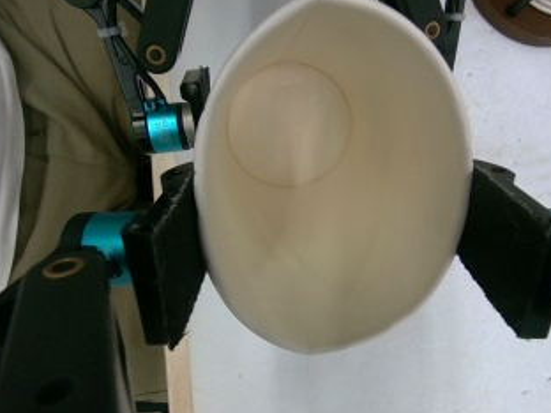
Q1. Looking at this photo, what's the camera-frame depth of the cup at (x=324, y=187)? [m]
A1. 0.156

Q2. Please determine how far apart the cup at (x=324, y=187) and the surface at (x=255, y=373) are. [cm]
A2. 13.1

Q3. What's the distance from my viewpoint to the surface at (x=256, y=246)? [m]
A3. 0.121

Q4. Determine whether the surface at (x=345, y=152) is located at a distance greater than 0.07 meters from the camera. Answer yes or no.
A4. Yes

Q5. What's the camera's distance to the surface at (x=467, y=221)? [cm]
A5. 9.9

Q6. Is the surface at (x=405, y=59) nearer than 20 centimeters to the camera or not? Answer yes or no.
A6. Yes

